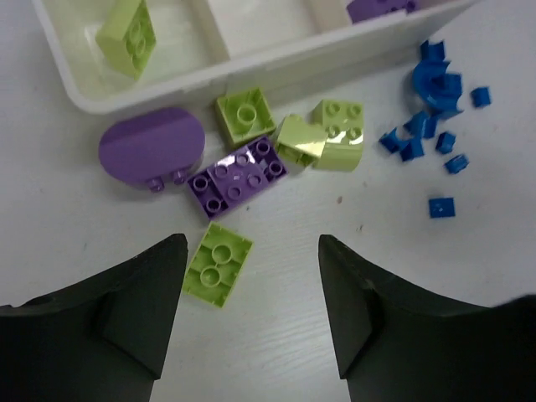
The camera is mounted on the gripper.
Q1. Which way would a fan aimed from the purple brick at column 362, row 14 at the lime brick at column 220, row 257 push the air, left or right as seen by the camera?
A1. left

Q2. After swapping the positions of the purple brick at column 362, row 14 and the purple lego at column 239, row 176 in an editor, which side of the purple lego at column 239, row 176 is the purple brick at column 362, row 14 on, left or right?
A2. left

